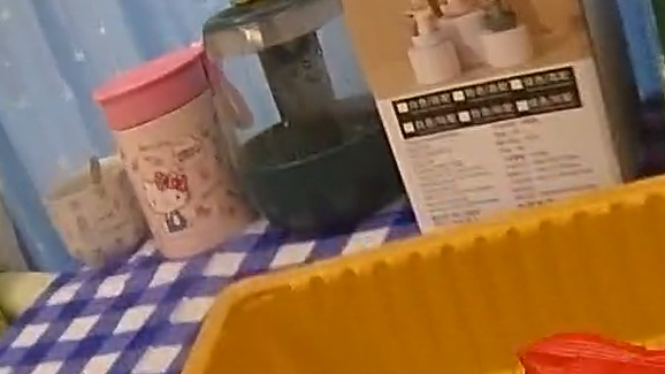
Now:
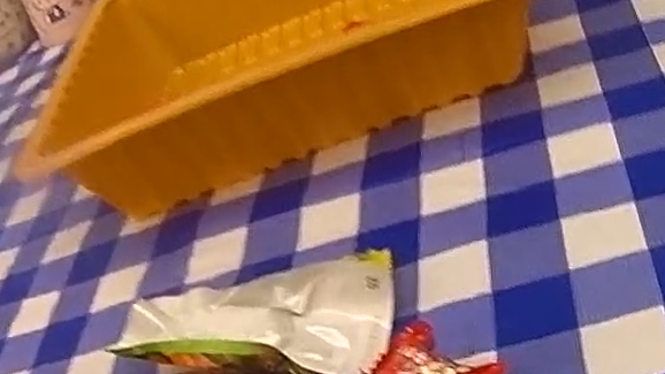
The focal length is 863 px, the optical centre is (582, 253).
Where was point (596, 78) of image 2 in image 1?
out of view
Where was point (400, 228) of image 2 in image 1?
out of view
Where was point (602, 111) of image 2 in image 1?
out of view
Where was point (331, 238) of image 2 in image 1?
out of view
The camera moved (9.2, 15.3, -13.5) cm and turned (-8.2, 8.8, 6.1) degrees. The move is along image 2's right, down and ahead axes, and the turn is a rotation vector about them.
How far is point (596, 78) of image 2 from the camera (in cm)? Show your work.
In image 1: out of view, so can't triangulate
Depth by eye ≈ 38.7 cm
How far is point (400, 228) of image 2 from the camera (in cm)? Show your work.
In image 1: out of view, so can't triangulate
Depth by eye ≈ 33.8 cm
